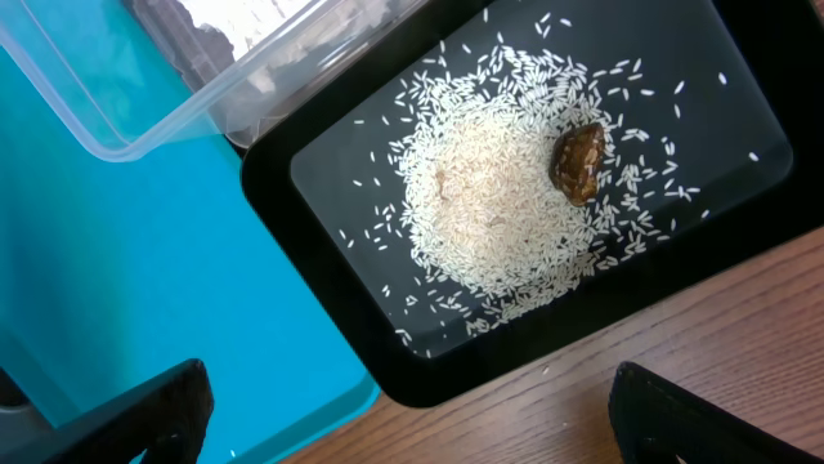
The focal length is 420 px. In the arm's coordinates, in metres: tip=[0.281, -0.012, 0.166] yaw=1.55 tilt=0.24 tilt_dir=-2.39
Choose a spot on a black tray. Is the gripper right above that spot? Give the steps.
Black tray: pixel (770, 25)
Going straight down, the gripper lands at: (457, 218)
Error right in the image: about 0.143 m
Error up in the image: about 0.102 m
Image right, in the arm's axes = (cos(yaw), sin(yaw)) = (cos(1.55), sin(1.55)) = (0.021, 1.000)
Image up, in the arm's axes = (-sin(yaw), cos(yaw)) = (-1.000, 0.021)
Move = error right * image right + error up * image up = 0.143 * (0.021, 1.000) + 0.102 * (-1.000, 0.021) = (-0.099, 0.145) m
Goal = tip + move = (0.281, -0.012) + (-0.099, 0.145) = (0.182, 0.133) m
Distance to move = sqrt((-0.099)^2 + 0.145^2) = 0.176 m
Lined up (within 0.02 m)? 0.176 >= 0.02, so no
